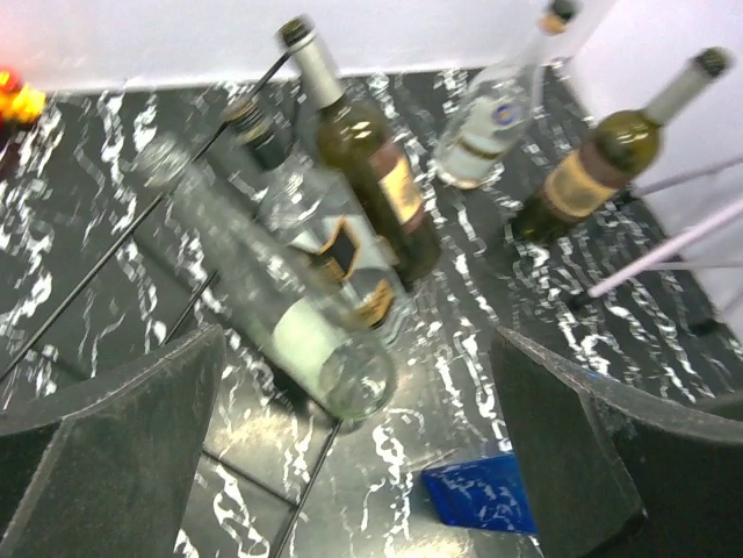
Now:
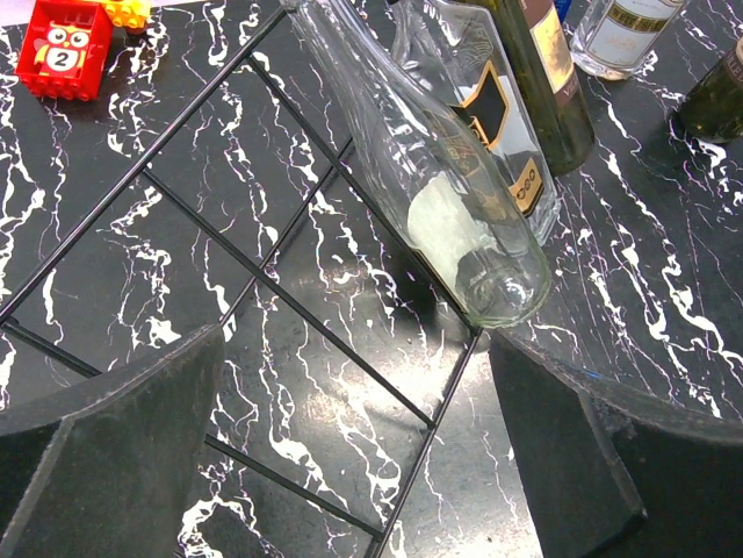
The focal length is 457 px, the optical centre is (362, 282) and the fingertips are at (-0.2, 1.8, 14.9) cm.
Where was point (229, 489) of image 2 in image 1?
out of view
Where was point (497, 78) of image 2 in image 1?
[349, 228]
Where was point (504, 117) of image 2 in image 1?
[354, 256]
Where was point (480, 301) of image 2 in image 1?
[338, 400]
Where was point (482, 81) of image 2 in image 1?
[336, 233]
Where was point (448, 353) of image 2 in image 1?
[315, 439]
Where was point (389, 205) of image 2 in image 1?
[257, 325]
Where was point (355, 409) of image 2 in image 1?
[231, 496]
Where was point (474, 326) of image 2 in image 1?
[336, 416]
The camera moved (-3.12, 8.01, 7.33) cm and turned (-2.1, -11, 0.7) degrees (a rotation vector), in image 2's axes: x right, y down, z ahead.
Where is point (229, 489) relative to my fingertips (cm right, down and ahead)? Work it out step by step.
Same point in image 1: out of view, so can't triangulate
Estimated depth ≈ 34.0 cm
Right of the camera ≈ -10.1 cm
Down from the camera ≈ 15.6 cm
From the fingertips = (right, down, depth) - fingertips = (-10.1, 15.6, 34.0) - (-0.2, 1.8, 14.9) = (-9.9, 13.8, 19.1) cm
Is that point where the fingertips would close? no
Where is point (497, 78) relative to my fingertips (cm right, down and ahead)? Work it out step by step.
Same point in image 1: (349, 228)
Lens distortion: small
With the camera's turn undone = (349, 228) rotated by (2.1, 11, -0.7) degrees = (437, 210)
Disparity in y = 210 - 78 = 132 px
Pixels from centre = 210 - 282 = -72 px
Depth = (focal length * move down - pixels from centre * move ahead) / disparity = (457 * 8.01 - (-72) * 7.33) / 132 = (3660.57 - (-527.76)) / 132 = 4188.33 / 132 = 31.7 cm
Right of the camera ≈ 9.4 cm
Down from the camera ≈ -14.3 cm
From the fingertips = (right, down, depth) - fingertips = (9.4, -14.3, 31.7) - (-0.2, 1.8, 14.9) = (9.6, -16.1, 16.8) cm
Is that point where the fingertips would close? no
